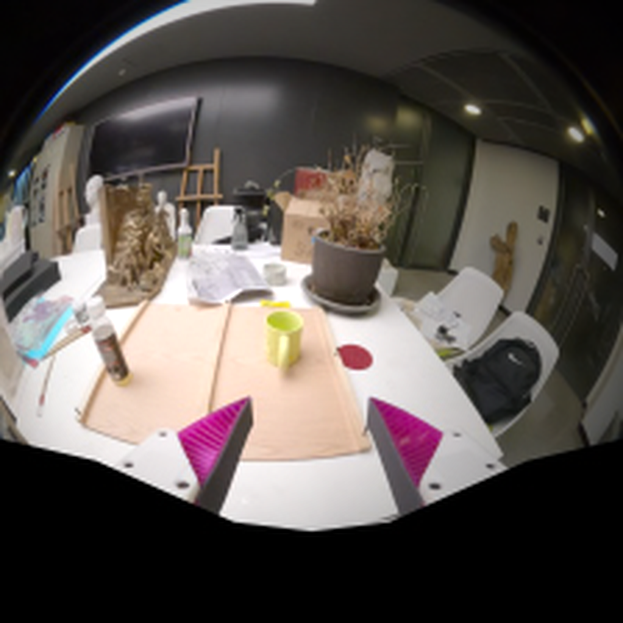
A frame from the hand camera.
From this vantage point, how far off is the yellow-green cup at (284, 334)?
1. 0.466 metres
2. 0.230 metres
1. 0.466 metres
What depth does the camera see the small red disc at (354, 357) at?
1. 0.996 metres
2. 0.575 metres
2. 0.575 metres
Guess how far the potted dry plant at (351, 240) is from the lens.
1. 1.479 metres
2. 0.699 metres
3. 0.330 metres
2. 0.699 metres
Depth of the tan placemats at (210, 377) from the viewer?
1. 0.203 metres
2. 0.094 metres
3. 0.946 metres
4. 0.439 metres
4. 0.439 metres
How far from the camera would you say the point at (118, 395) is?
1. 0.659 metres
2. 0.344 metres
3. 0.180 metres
2. 0.344 metres
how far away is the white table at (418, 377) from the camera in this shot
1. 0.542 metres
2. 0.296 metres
1. 0.542 metres
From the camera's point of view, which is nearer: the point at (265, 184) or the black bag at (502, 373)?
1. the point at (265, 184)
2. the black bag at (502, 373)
2. the black bag at (502, 373)
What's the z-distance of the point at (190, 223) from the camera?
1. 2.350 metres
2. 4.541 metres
1. 2.350 metres
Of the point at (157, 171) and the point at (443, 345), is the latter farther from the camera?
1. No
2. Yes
1. No
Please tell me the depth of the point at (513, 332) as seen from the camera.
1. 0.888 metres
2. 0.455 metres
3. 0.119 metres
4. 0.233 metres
1. 0.888 metres
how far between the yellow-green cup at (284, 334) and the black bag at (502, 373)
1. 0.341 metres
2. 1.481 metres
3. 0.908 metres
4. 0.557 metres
3. 0.908 metres
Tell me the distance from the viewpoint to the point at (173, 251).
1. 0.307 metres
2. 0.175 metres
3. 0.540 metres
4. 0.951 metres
4. 0.951 metres
